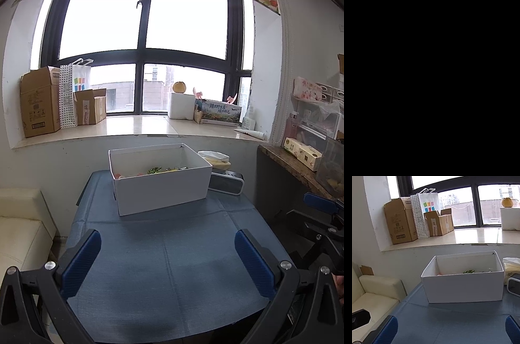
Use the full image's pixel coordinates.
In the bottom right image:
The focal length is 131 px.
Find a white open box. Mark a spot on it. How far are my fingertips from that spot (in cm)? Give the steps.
Where the fingertips would meet: pixel (451, 315), depth ≈ 12.9 cm
White open box: pixel (465, 288), depth ≈ 44.1 cm
Forward = object depth - fingertip depth = 44.1 - 12.9 = 31.2 cm
Right of the fingertips ≈ 5.0 cm
Down from the fingertips ≈ -0.6 cm
Straight-line distance = √(forward² + right² + down²) = √(31.2² + 5.0² + (-0.6)²) = 31.6 cm
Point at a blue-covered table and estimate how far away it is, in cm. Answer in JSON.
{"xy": [458, 340], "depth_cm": 34.0}
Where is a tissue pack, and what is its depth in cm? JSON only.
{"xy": [518, 268], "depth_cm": 47.2}
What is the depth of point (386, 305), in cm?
96.6
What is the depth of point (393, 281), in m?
1.01
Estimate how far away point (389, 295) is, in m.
1.06
